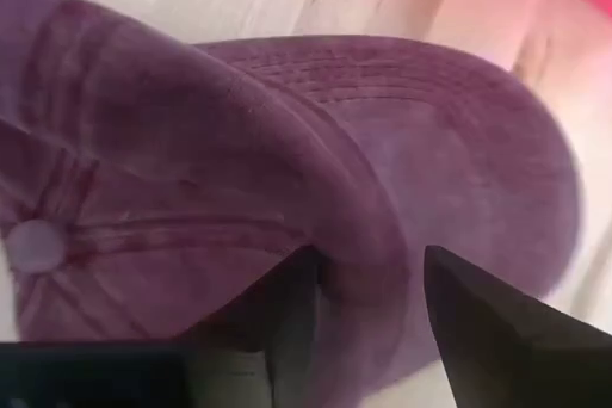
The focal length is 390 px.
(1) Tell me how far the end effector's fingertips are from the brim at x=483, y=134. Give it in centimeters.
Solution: 6.8
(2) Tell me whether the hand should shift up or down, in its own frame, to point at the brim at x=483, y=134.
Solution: up
